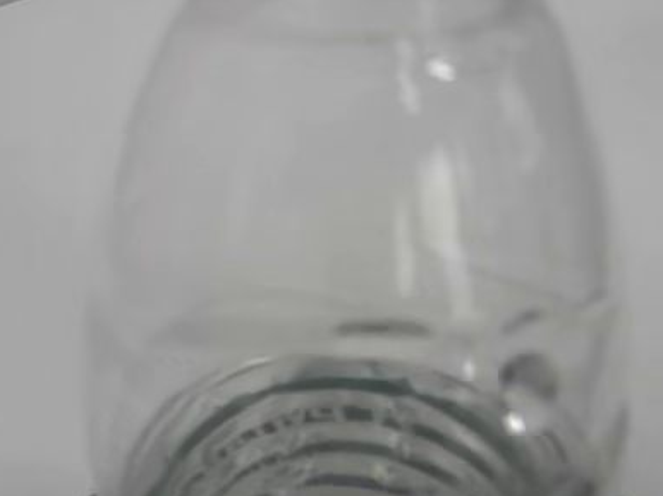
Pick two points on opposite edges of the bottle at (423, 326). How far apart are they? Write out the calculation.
True size ≈ 15.9 cm
Opposite edges: (88, 326), (615, 326)
Size in pixels = 615 - 88 = 527 px
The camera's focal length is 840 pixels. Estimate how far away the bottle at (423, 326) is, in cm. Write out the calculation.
Distance from the camera = focal length · true size / size in pixels = 840 · 15.9 / 527 = 25.3 cm
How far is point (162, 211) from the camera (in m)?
0.30
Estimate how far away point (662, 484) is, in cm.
20.9
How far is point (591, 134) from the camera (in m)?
0.35
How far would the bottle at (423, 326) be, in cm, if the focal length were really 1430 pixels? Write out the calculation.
Distance from the camera = focal length · true size / size in pixels = 1430 · 15.9 / 527 = 43.1 cm
